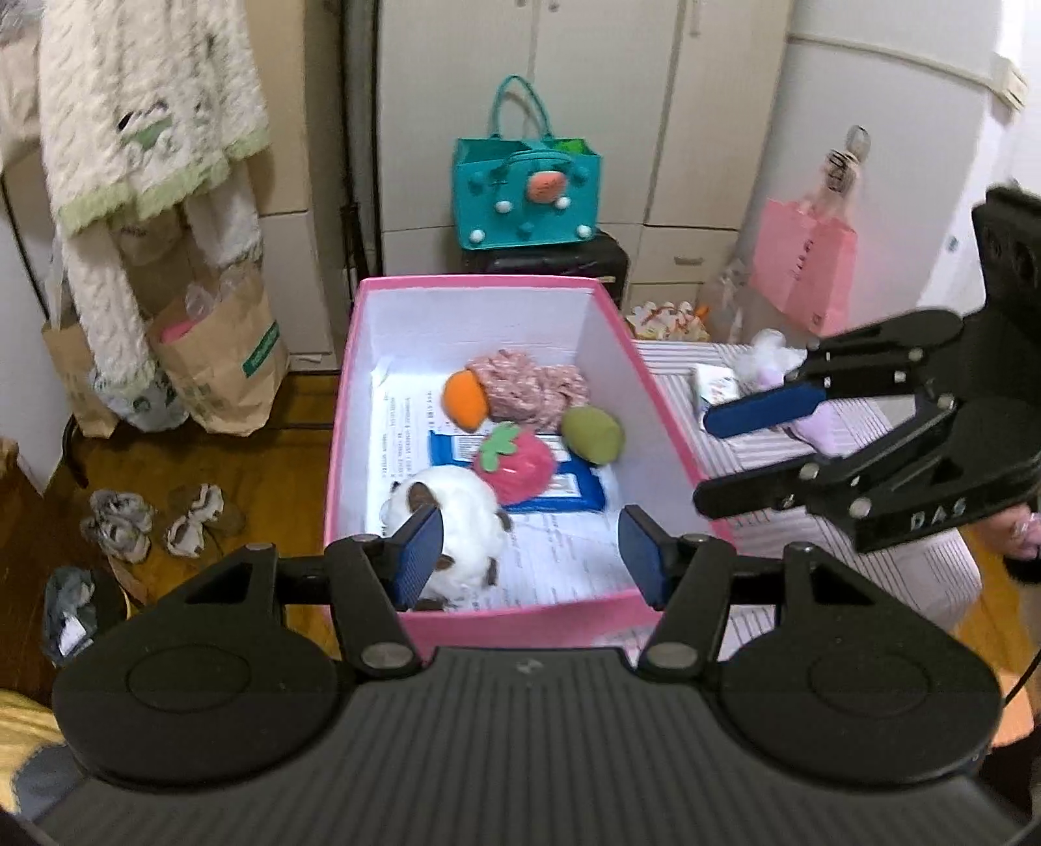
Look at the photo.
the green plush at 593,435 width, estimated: 2.2in
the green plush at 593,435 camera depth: 14.5in
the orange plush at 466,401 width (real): 1.5in
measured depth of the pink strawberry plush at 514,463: 12.7in
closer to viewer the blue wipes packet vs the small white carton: the blue wipes packet
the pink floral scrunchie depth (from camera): 15.3in
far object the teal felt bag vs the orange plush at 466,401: the teal felt bag
